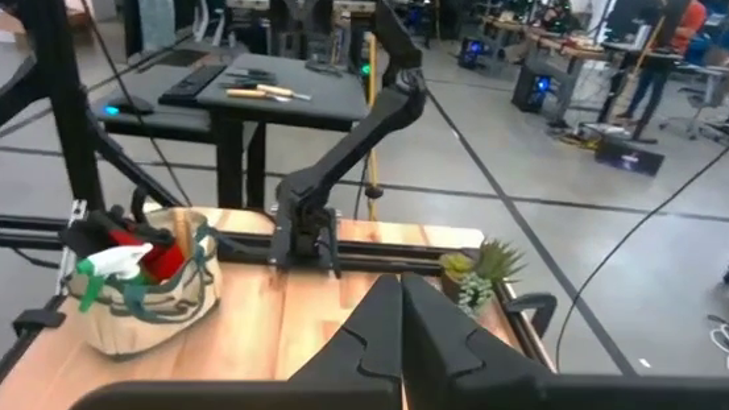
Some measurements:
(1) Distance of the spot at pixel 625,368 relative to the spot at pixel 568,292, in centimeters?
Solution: 49.5 centimeters
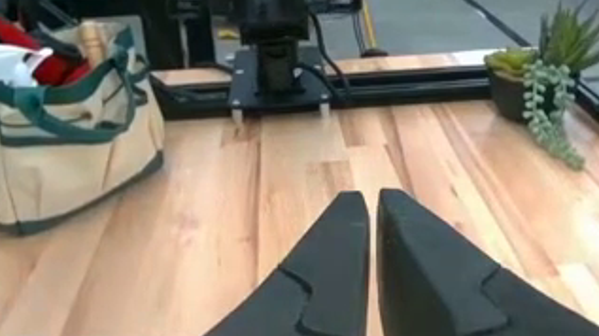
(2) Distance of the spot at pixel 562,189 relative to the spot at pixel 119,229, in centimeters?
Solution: 41.0 centimeters
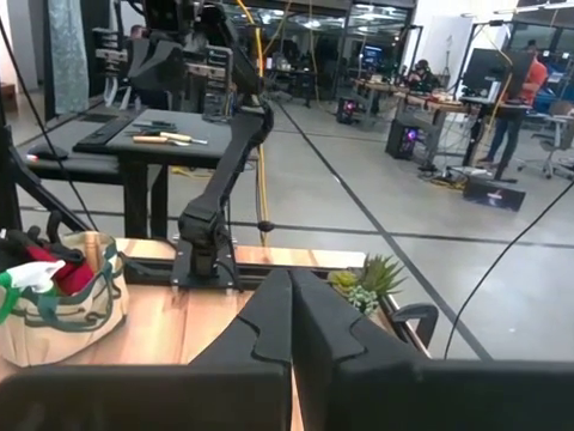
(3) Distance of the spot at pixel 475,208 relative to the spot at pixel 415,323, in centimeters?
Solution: 372.4 centimeters
